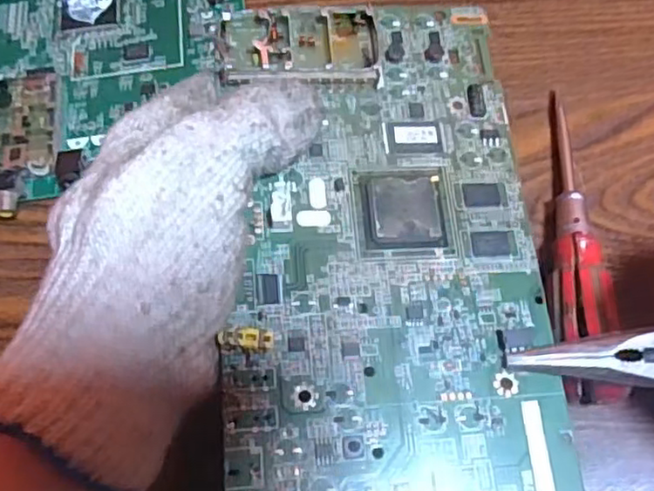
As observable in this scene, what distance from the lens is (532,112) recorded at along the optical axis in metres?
0.300

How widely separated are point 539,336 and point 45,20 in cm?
27.7

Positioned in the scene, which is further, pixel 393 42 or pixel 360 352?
pixel 393 42

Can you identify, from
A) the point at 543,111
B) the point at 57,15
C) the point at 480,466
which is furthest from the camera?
the point at 57,15

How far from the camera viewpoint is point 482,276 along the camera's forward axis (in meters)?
0.214

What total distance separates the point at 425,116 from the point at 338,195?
0.045m

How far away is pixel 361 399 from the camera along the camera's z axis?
19.5 cm

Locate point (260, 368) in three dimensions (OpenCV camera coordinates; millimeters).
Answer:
(-20, 36, 194)

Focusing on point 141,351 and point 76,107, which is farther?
point 76,107

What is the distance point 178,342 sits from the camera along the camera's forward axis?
0.586 ft

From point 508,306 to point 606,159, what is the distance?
0.381 ft

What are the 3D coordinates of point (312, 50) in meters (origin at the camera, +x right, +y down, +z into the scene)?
(-0.005, -0.069, 0.235)

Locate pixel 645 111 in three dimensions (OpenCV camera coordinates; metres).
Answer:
(0.143, -0.060, 0.297)

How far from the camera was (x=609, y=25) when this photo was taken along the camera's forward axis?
0.317 metres

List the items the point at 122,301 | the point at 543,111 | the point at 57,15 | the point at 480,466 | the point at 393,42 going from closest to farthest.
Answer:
1. the point at 122,301
2. the point at 480,466
3. the point at 393,42
4. the point at 543,111
5. the point at 57,15

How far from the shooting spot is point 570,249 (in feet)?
0.836

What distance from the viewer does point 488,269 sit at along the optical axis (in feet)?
0.707

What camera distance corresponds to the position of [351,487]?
186mm

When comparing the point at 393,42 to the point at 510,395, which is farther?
the point at 393,42

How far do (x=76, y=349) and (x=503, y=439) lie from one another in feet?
0.405

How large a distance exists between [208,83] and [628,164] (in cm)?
18.3

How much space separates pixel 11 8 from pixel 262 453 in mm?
268

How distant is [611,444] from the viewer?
242 millimetres
